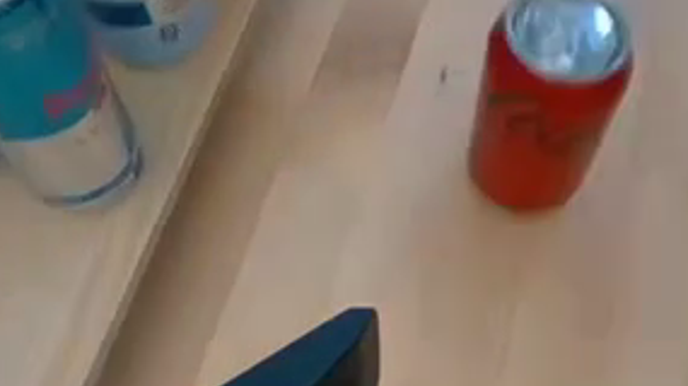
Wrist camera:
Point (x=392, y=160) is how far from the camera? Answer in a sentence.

Point (x=392, y=160) appears at a camera distance of 43.3 centimeters.

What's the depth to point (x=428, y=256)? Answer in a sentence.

In camera coordinates, point (x=428, y=256) has a depth of 40.6 centimeters.

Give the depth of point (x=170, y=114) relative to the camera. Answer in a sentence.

From the look of it, point (x=170, y=114) is 39.9 centimeters from the camera.

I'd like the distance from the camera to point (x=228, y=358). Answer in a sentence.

Measured from the camera, point (x=228, y=358) is 38.7 centimeters away.

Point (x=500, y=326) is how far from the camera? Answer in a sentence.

The camera is separated from point (x=500, y=326) by 38.6 centimeters.

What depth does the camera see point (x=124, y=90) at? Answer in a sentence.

The camera sees point (x=124, y=90) at a depth of 40.4 centimeters.

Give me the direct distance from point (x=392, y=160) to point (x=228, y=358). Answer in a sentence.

The straight-line distance between point (x=392, y=160) and point (x=228, y=358) is 13.4 centimeters.

